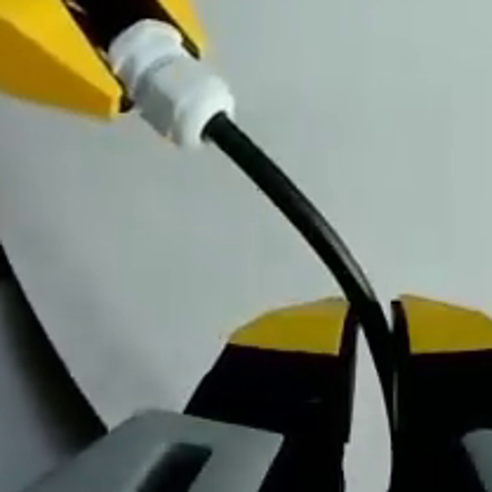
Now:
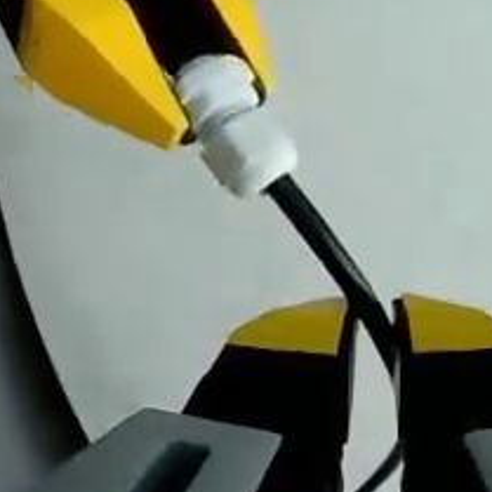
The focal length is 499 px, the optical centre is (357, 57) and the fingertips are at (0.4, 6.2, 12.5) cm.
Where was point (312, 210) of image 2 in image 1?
[264, 158]
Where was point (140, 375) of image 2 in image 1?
[157, 348]
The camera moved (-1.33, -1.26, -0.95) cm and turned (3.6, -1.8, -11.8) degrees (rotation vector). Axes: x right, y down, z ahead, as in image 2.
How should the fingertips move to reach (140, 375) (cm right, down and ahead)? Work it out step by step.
Match in image 1: (157, 348)
Lens distortion: too large to triangulate
Depth ≈ 23.1 cm
Right of the camera ≈ -12.9 cm
Down from the camera ≈ 18.9 cm
From the fingertips = (right, down, depth) - fingertips = (-12.9, 18.9, 23.1) - (0.4, 6.2, 12.5) = (-13.3, 12.7, 10.6) cm
If I closed now, would that point be between the fingertips? no
